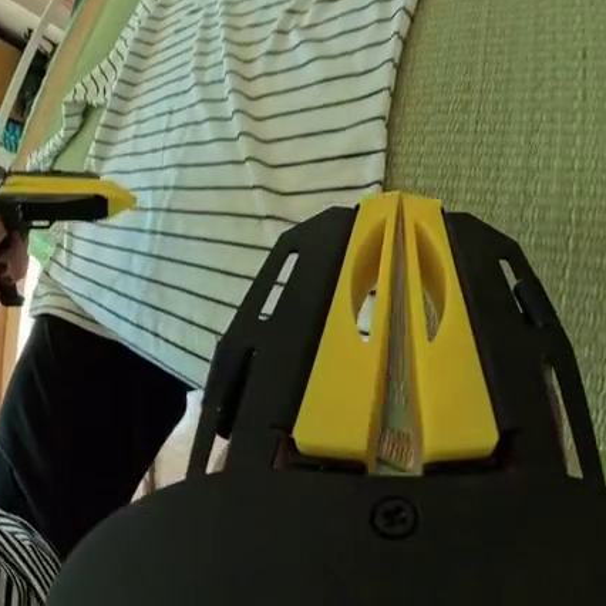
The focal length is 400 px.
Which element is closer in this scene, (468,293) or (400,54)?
(468,293)

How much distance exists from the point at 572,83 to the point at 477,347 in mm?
196

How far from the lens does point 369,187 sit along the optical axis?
239 millimetres

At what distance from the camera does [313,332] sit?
0.08 meters

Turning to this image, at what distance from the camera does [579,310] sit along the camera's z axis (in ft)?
0.53

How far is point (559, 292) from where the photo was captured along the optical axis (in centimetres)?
16.7

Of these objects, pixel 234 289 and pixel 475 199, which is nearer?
pixel 475 199

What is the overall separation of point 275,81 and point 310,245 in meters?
0.28

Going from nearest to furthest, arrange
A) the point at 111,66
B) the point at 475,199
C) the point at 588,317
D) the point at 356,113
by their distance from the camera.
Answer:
the point at 588,317 → the point at 475,199 → the point at 356,113 → the point at 111,66

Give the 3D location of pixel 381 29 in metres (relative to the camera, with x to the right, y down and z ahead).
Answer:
(0.051, -0.201, 0.244)

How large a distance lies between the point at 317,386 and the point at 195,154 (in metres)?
0.34

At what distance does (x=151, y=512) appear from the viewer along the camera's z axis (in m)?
0.06

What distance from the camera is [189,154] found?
0.36 meters

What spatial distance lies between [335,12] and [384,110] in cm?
13.0

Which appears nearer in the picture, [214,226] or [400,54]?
[400,54]

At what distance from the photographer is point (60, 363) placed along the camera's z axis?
46.2cm

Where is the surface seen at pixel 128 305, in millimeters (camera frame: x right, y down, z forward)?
(-171, 8, 384)

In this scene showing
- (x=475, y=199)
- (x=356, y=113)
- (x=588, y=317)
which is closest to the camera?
(x=588, y=317)

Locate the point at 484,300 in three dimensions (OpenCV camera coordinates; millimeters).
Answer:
(38, 1, 78)

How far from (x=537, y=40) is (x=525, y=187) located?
10.1 cm

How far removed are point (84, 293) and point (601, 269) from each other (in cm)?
49.7

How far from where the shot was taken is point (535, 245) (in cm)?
17.7

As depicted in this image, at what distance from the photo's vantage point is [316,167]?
268 mm
